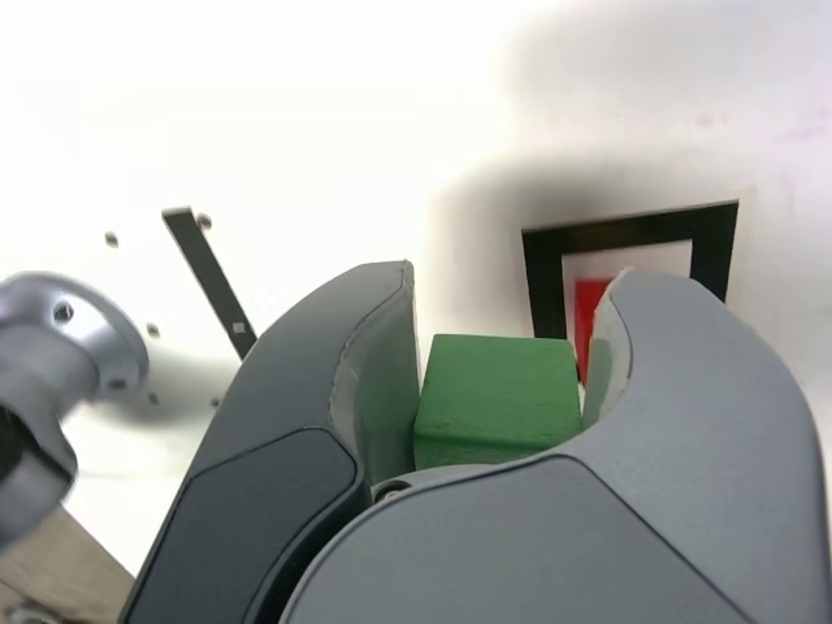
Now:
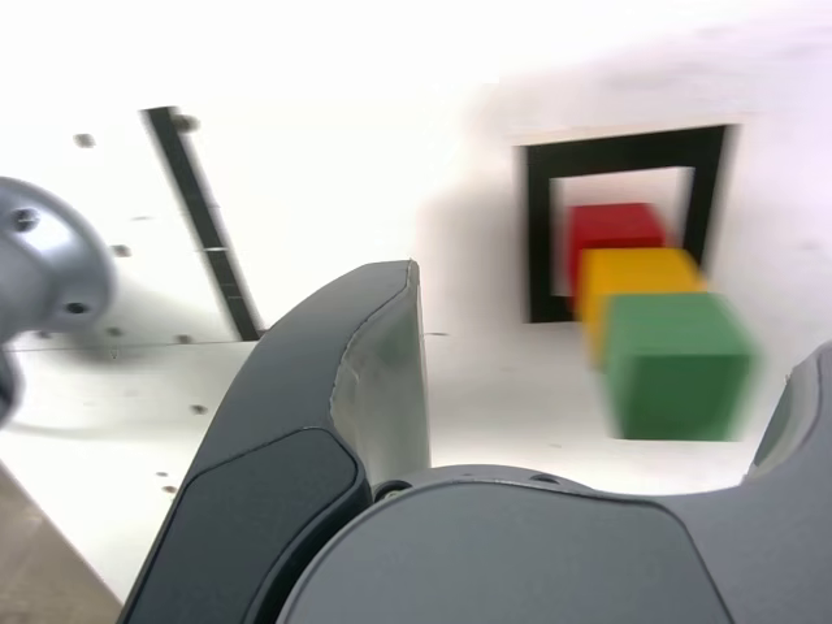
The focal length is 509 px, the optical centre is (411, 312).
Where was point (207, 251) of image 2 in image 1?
[227, 327]
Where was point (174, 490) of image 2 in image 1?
hidden
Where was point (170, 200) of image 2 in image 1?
[194, 286]
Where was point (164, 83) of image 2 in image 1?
[180, 188]
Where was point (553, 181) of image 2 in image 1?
[558, 259]
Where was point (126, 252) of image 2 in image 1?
[158, 333]
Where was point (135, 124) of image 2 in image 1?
[159, 223]
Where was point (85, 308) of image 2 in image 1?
[125, 383]
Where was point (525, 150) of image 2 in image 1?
[529, 233]
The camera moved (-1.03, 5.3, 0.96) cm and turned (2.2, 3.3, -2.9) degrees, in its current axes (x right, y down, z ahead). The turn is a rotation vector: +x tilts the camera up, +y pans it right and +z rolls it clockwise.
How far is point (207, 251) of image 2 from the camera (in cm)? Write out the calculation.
Same point in image 1: (227, 327)
Lens distortion: small
With the camera's turn undone = (227, 327) rotated by (-2.2, -3.3, 2.9) degrees = (192, 337)
Parallax in y = 337 − 251 = 86 px
Pixels from centre = 337 − 312 = 25 px
Depth = (focal length × move down − pixels from centre × move ahead) / parallax = (509 × 5.3 − 25 × 0.96) / 86 = (2697.7 − 24) / 86 = 2673.7 / 86 = 31.1 cm
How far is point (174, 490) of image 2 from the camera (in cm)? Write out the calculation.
Same point in image 1: hidden, so can't triangulate
Depth ≈ 44.9 cm
